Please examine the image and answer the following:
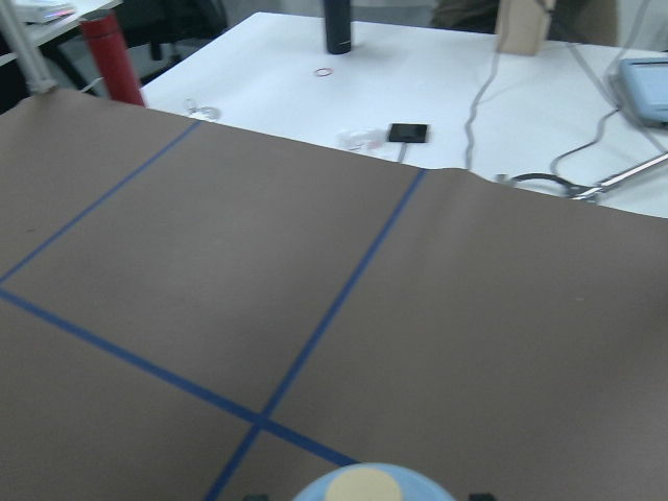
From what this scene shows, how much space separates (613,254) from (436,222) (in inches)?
7.42

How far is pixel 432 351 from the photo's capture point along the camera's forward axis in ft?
1.526

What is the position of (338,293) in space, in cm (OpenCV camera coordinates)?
(0.5, 4.5, 52.7)

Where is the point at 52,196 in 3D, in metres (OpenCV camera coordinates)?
(-0.421, -0.084, 0.725)

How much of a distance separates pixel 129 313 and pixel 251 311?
14.3 centimetres

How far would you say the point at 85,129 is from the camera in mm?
847

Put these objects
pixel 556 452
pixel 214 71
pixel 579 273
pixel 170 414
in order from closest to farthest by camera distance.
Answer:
pixel 556 452
pixel 170 414
pixel 579 273
pixel 214 71

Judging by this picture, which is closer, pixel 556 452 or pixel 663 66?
pixel 556 452

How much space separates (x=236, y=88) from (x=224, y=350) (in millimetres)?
741

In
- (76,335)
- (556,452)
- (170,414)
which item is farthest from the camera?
(76,335)

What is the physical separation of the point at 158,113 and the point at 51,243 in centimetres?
31.3

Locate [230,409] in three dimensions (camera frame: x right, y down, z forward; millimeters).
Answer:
(-97, 147, 453)

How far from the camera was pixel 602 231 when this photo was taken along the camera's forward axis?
1.750 ft

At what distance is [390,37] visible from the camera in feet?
3.706

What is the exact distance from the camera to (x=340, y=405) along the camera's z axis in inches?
17.38

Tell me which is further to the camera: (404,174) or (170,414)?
(404,174)

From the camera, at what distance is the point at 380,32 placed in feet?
3.775

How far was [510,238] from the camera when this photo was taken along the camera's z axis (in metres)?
0.545

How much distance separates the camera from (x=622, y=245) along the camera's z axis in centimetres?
51.7

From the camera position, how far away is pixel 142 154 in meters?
0.767

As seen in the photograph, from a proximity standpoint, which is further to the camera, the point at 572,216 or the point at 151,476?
the point at 572,216

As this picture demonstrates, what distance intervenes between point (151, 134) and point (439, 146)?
1.600 feet

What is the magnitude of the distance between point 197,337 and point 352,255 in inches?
7.61
